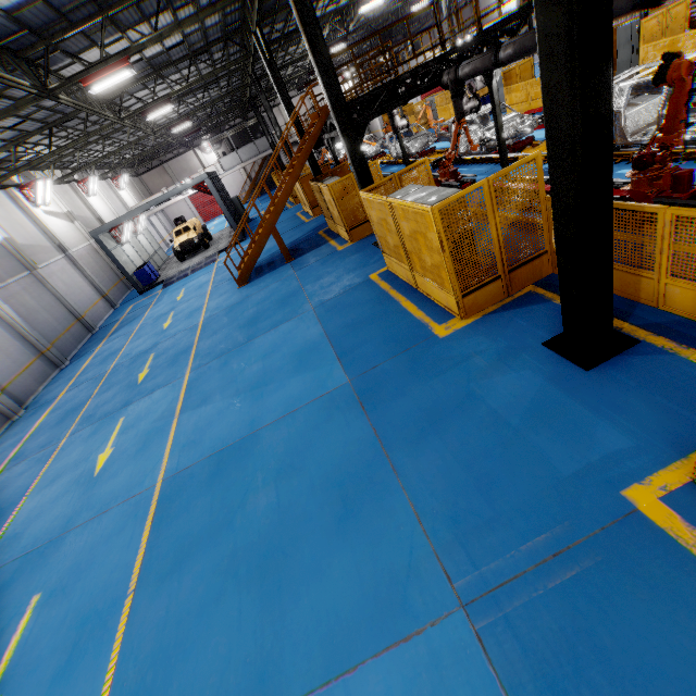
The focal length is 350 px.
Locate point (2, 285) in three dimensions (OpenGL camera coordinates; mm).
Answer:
(-15456, 2799, -15578)

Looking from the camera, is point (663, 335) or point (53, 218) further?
point (53, 218)

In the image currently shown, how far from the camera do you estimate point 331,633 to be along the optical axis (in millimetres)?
3504

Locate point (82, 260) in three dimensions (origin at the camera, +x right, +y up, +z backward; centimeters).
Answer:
(-1717, 565, -2247)

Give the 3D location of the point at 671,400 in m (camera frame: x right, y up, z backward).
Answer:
(3.68, -0.60, -3.95)

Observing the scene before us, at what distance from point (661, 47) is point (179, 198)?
121 ft

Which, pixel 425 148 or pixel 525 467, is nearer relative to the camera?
pixel 525 467

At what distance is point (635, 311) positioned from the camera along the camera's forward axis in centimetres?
518

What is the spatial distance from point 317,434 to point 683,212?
18.7 feet

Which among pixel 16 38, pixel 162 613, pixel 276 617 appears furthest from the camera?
pixel 16 38

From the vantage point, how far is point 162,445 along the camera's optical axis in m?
7.55

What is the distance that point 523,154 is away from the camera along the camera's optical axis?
12.7 meters

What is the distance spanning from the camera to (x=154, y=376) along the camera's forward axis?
10844mm

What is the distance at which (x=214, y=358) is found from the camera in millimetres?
10102

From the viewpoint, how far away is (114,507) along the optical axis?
6.52 meters

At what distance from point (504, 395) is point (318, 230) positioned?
48.2 feet

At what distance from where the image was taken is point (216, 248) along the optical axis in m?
24.6

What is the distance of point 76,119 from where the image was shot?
1812 centimetres

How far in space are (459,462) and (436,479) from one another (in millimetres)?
359

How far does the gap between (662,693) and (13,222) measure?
26.9 m

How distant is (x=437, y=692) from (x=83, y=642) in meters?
4.65

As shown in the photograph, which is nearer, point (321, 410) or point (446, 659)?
point (446, 659)

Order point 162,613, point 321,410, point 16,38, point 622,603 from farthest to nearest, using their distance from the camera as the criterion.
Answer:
point 16,38
point 321,410
point 162,613
point 622,603
